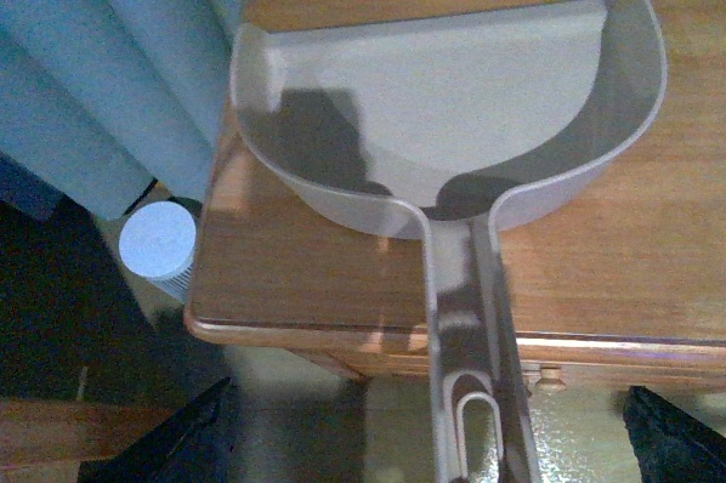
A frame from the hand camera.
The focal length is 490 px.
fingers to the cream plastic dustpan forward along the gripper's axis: 0.222 meters
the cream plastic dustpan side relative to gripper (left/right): right
